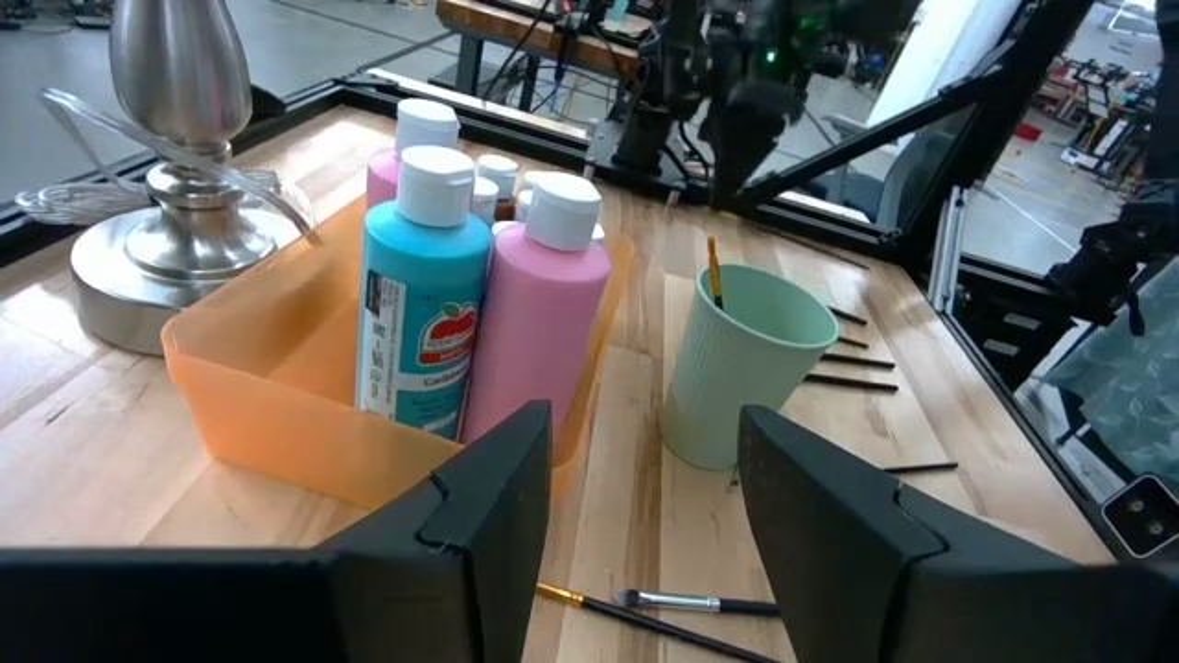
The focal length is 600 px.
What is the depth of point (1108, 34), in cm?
356.4
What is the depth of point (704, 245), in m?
0.650
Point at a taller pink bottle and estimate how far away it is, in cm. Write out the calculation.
Pixel: (546, 302)
Edges: (485, 303), (595, 322)
Size in pixels = √((595 − 485)² + (322 − 303)²) = 112 px
Actual size ≈ 4.6 cm
Distance from the camera = focal length × actual size ÷ size in pixels = 600 × 4.6 ÷ 112 = 24.6 cm
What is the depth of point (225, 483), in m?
0.277
